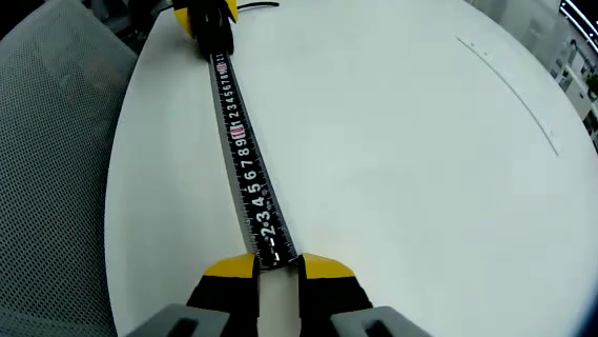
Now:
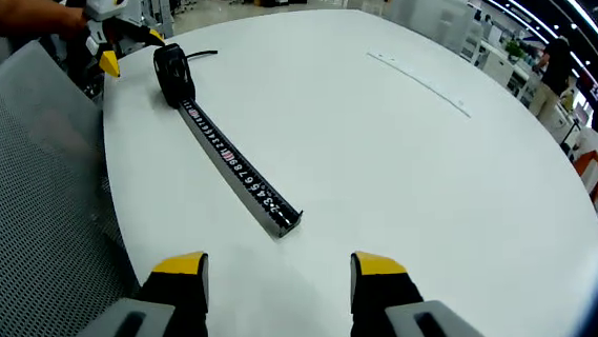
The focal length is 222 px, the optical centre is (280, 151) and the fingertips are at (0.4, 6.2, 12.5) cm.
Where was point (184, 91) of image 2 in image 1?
[219, 40]
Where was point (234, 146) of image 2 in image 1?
[249, 121]
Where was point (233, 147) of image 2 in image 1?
[248, 122]
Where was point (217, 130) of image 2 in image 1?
[238, 94]
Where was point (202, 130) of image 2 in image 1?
[221, 90]
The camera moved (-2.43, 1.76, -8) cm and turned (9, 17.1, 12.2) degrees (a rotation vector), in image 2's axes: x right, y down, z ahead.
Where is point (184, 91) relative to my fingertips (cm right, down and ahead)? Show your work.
Match in image 1: (219, 40)
Lens distortion: significant, but it mostly cancels in the depth
Corrected for the turn = (219, 40) rotated by (-9, -17.1, -12.2) degrees = (124, 91)
Disparity in x = 124 − 184 = -60 px
Pixels from centre = 124 − 280 = -156 px
Depth = (focal length × move right − pixels from centre × move ahead) ÷ disparity = (222 × (-2.43) − (-156) × (-8)) ÷ (-60) = (-539.46 − 1248) ÷ (-60) = -1787.46 ÷ (-60) = 29.8 cm
Right of the camera ≈ -14.2 cm
Down from the camera ≈ -8.9 cm
Offset = (right, down, depth) − fingertips = (-14.2, -8.9, 29.8) − (0.4, 6.2, 12.5) = (-14.6, -15.1, 17.3) cm
Between the fingers? no
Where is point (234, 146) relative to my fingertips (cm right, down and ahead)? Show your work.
Match in image 1: (249, 121)
Lens distortion: small
Corrected for the turn = (249, 121) rotated by (-9, -17.1, -12.2) degrees = (175, 170)
Disparity in x = 175 − 234 = -59 px
Pixels from centre = 175 − 280 = -105 px
Depth = (focal length × move right − pixels from centre × move ahead) ÷ disparity = (222 × (-2.43) − (-105) × (-8)) ÷ (-59) = (-539.46 − 840) ÷ (-59) = -1379.46 ÷ (-59) = 23.4 cm
Right of the camera = (x − centre x) × depth ÷ focal length = (234 − 280) × 23.4 ÷ 222 = -4.8 cm
Down from the camera = (y − centre y) × depth ÷ focal length = (146 − 151) × 23.4 ÷ 222 = -0.5 cm
Offset = (right, down, depth) − fingertips = (-4.8, -0.5, 23.4) − (0.4, 6.2, 12.5) = (-5.2, -6.7, 10.9) cm
Between the fingers? no
